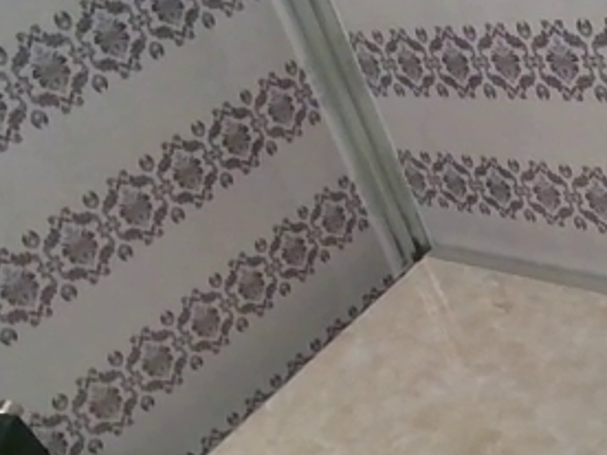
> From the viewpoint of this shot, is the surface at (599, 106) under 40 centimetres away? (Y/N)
N
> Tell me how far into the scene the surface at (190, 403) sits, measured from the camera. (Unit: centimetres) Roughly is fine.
86 centimetres
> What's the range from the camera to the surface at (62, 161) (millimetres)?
765 millimetres
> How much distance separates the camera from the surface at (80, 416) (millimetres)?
798 millimetres
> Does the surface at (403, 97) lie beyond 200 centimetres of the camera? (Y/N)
N
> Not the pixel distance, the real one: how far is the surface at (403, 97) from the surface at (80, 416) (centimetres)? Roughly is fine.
43 centimetres
